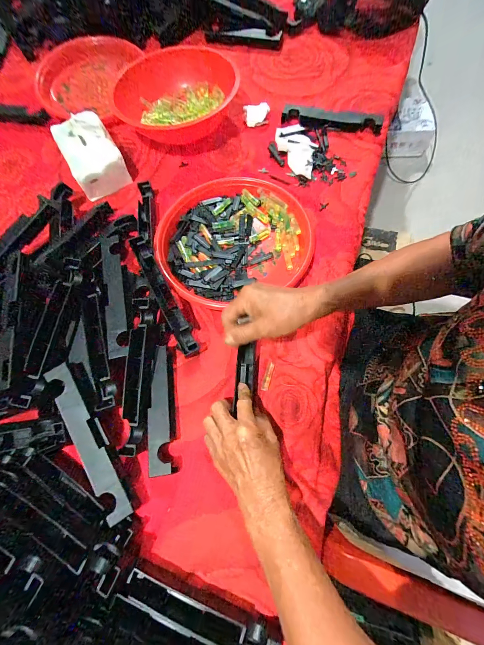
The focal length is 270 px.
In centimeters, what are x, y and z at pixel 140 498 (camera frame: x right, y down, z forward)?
(-12.2, 21.1, 32.8)

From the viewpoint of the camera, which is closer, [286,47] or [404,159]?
[286,47]

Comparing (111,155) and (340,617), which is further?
(111,155)

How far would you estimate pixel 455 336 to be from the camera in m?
0.248

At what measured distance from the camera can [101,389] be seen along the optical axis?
34.4cm

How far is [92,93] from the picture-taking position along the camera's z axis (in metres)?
0.645

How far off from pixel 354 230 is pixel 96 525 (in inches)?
21.51

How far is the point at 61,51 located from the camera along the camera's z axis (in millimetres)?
749

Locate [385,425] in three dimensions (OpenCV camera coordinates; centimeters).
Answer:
(16.9, 12.1, 32.1)

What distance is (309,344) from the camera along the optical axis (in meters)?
0.399

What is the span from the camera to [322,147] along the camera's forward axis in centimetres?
53.3

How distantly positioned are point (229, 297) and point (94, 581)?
35.8 cm

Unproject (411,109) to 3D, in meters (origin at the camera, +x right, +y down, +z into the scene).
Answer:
(0.677, -0.847, 1.089)

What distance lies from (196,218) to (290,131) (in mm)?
277

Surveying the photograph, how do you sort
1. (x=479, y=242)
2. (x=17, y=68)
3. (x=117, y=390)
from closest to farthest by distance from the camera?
(x=479, y=242) → (x=117, y=390) → (x=17, y=68)

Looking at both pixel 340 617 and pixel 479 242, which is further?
pixel 479 242

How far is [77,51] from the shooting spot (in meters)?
0.735

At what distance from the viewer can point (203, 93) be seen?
57.9 centimetres

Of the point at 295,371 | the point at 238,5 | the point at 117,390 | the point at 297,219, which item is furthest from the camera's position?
the point at 238,5

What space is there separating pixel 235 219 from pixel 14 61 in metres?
0.904

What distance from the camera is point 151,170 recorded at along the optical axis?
573mm

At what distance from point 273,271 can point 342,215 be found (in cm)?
16.8

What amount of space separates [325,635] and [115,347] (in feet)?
1.142
